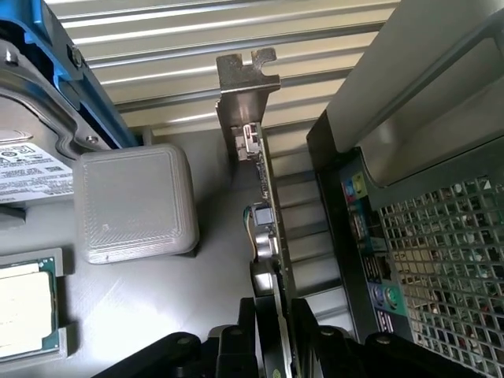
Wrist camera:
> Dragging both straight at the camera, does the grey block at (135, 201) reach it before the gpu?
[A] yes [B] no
A
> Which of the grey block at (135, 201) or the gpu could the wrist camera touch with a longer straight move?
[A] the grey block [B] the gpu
B
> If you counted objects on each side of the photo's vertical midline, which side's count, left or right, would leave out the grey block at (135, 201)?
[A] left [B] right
B
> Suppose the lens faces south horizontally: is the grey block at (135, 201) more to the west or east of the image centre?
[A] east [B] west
A
